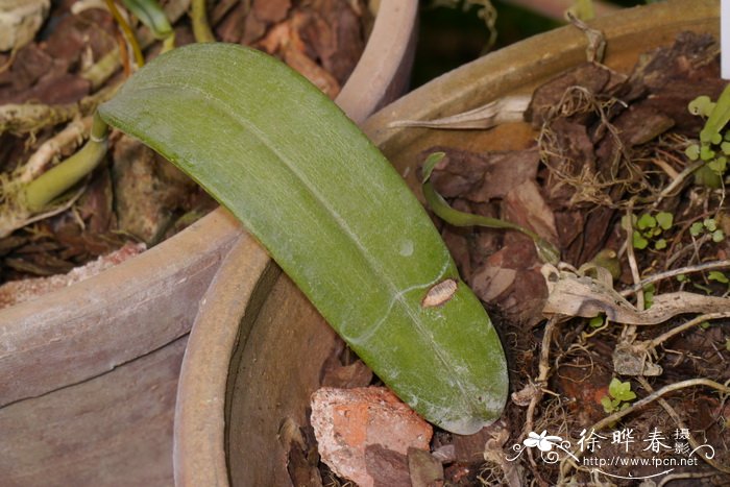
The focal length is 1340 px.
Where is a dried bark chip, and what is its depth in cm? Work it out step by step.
Pixel: (531, 210)
Opposite edges: (512, 189), (557, 240)
Size in pixels = √((557 - 512)² + (240 - 189)²) = 68 px
Actual size ≈ 2.4 cm
Depth = focal length · actual size / size in pixels = 1340 · 2.4 / 68 = 47.3 cm
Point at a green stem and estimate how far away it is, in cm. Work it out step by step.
Pixel: (477, 219)
Opposite edges: (422, 183), (559, 260)
Size in pixels = √((559 - 422)² + (260 - 183)²) = 157 px
Actual size ≈ 5.3 cm
Depth = focal length · actual size / size in pixels = 1340 · 5.3 / 157 = 45.2 cm
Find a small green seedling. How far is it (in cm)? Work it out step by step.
Pixel: (649, 229)
Opposite edges: (624, 228), (671, 226)
Size in pixels = √((671 - 624)² + (228 - 226)²) = 47 px
Actual size ≈ 1.6 cm
Depth = focal length · actual size / size in pixels = 1340 · 1.6 / 47 = 45.6 cm
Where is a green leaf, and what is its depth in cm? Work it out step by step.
Pixel: (324, 218)
Opposite edges: (168, 52), (503, 406)
Size in pixels = √((503 - 168)² + (406 - 52)²) = 487 px
Actual size ≈ 14.9 cm
Depth = focal length · actual size / size in pixels = 1340 · 14.9 / 487 = 41.0 cm
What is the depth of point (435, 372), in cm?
41.8
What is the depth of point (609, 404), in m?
0.43
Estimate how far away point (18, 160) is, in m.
0.54
